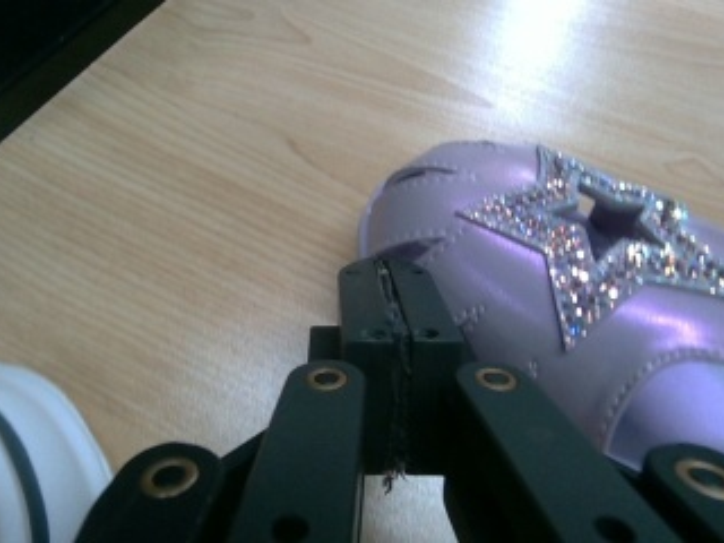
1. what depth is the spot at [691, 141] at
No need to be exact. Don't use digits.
Eighteen centimetres.
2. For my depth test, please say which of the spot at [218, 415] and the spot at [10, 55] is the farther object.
The spot at [10, 55].
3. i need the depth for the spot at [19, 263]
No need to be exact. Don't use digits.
Thirteen centimetres.
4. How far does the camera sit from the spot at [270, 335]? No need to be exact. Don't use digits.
Thirteen centimetres.
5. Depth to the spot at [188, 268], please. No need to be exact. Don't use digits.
Thirteen centimetres.
